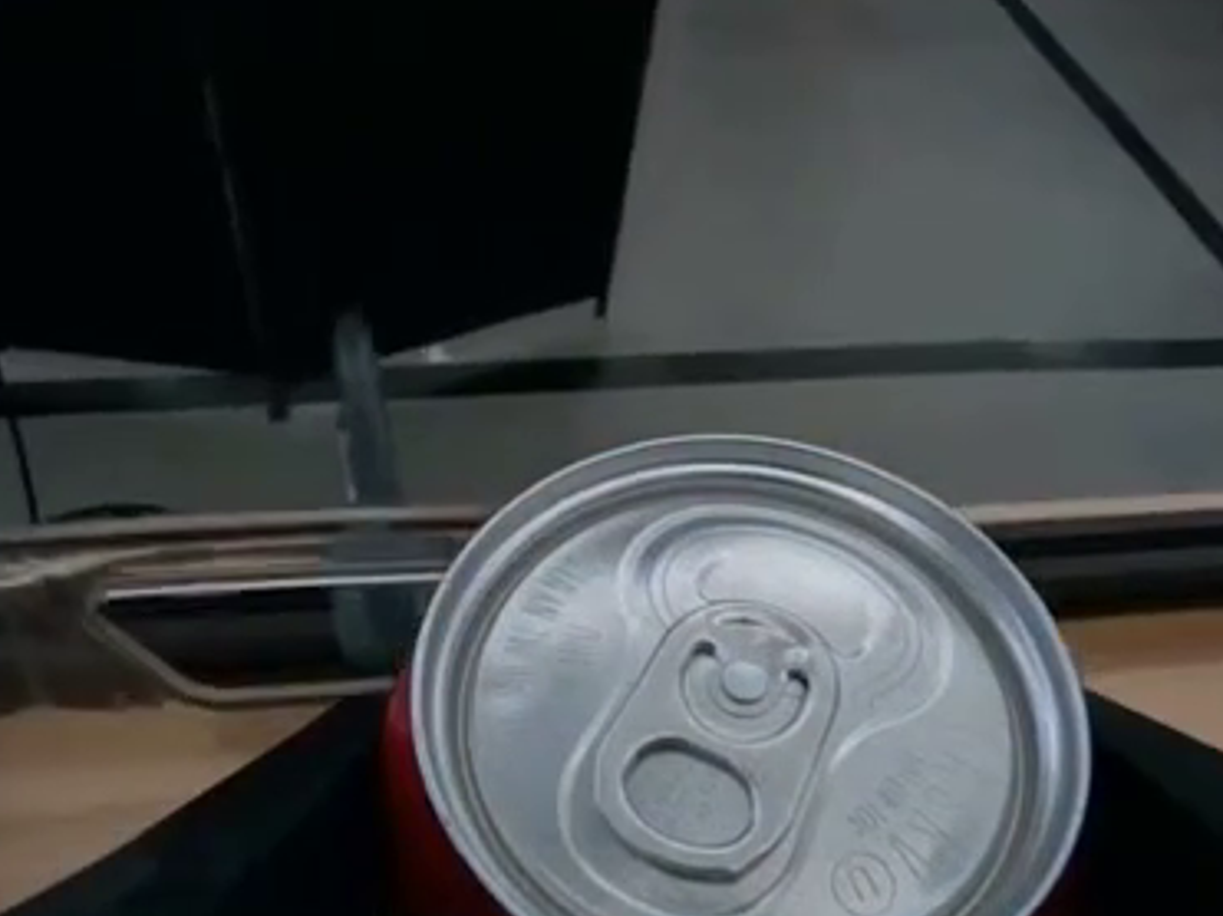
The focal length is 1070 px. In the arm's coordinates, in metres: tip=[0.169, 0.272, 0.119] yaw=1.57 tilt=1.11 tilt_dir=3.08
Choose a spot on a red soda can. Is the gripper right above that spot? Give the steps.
Red soda can: pixel (733, 733)
Going straight down, the gripper lands at: (689, 747)
Gap right in the picture ≈ -0.002 m
Gap up in the picture ≈ -0.013 m
Picture right, in the arm's axes = (cos(yaw), sin(yaw)) = (cos(1.57), sin(1.57)) = (0.001, 1.000)
Picture up, in the arm's axes = (-sin(yaw), cos(yaw)) = (-1.000, 0.001)
Move = gap right × picture right + gap up × picture up = -0.002 × (0.001, 1.000) + (-0.013) × (-1.000, 0.001) = (0.013, -0.002) m
Goal = tip + move = (0.169, 0.272) + (0.013, -0.002) = (0.182, 0.270) m
Distance to move = √(0.013² + (-0.002)²) = 0.013 m
Lined up (within 0.02 m)? 0.013 < 0.02, so yes
